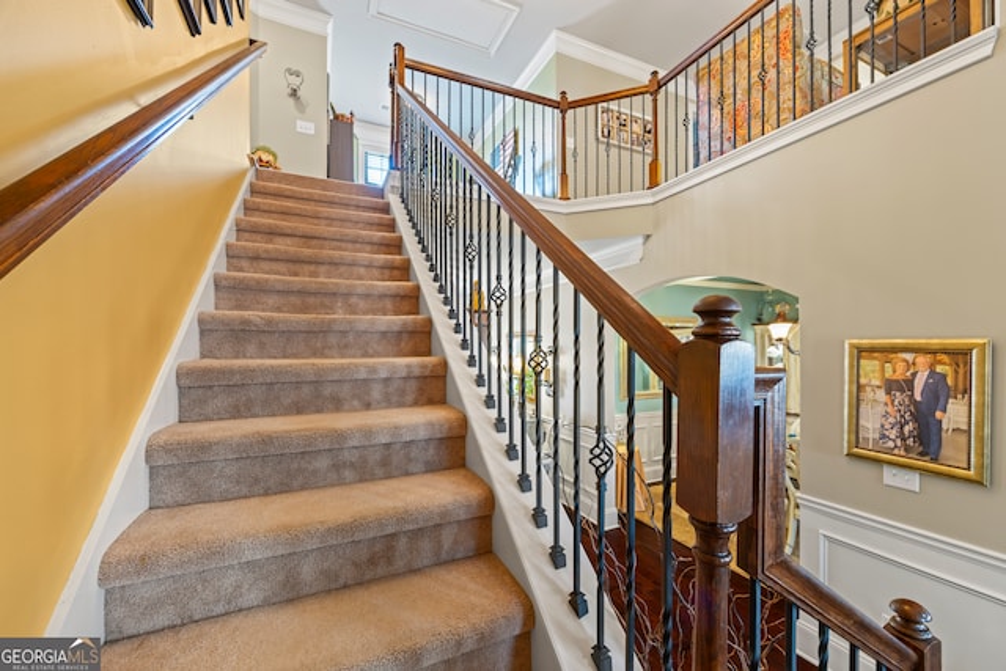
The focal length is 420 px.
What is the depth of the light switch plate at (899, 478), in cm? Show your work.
Edge pixels: (882, 474), (920, 482)
True size ≈ 18.0 cm
Apparent size = √((920 − 882)² + (482 − 474)²) = 39 px
Depth = focal length × true size / apparent size = 420 × 18.0 / 39 = 193.8 cm
